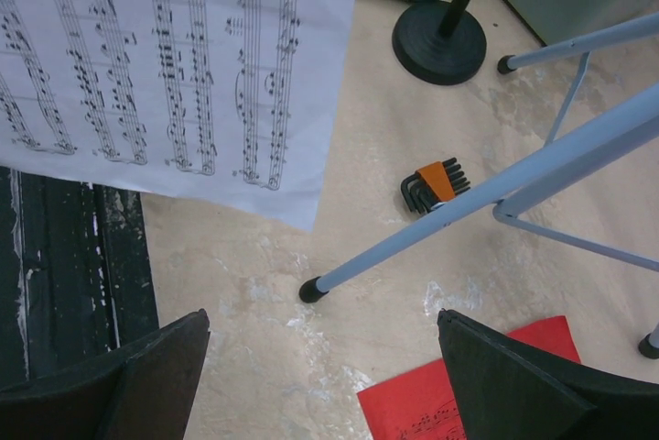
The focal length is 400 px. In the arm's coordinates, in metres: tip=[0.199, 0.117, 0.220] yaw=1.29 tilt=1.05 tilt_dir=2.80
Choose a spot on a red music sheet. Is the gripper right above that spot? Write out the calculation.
Red music sheet: at (409, 405)
Going straight down, the gripper lands at: (297, 342)
Offset right in the image ≈ 0.097 m
Offset up in the image ≈ -0.053 m
Image right, in the arm's axes = (cos(yaw), sin(yaw)) = (cos(1.29), sin(1.29)) = (0.277, 0.961)
Image up, in the arm's axes = (-sin(yaw), cos(yaw)) = (-0.961, 0.277)
Move = offset right × image right + offset up × image up = 0.097 × (0.277, 0.961) + (-0.053) × (-0.961, 0.277) = (0.078, 0.079) m
New position = tip + move = (0.199, 0.117) + (0.078, 0.079) = (0.277, 0.196) m
Distance to move = √(0.078² + 0.079²) = 0.111 m
Lined up (within 0.02 m)? 0.111 ≥ 0.02, so no
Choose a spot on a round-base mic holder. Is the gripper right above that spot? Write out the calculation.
Round-base mic holder: at (439, 38)
Going straight down, the gripper lands at: (297, 342)
Offset right in the image ≈ 0.152 m
Offset up in the image ≈ 0.323 m
Image right, in the arm's axes = (cos(yaw), sin(yaw)) = (cos(1.29), sin(1.29)) = (0.277, 0.961)
Image up, in the arm's axes = (-sin(yaw), cos(yaw)) = (-0.961, 0.277)
Move = offset right × image right + offset up × image up = 0.152 × (0.277, 0.961) + 0.323 × (-0.961, 0.277) = (-0.268, 0.236) m
New position = tip + move = (0.199, 0.117) + (-0.268, 0.236) = (-0.069, 0.353) m
Distance to move = √((-0.268)² + 0.236²) = 0.357 m
Lined up (within 0.02 m)? 0.357 ≥ 0.02, so no
